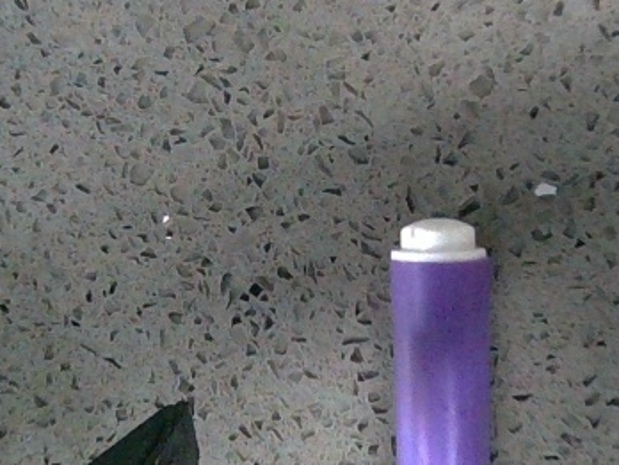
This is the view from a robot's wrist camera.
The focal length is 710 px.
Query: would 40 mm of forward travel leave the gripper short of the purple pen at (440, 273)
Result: nope
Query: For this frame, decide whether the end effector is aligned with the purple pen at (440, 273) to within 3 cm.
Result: yep
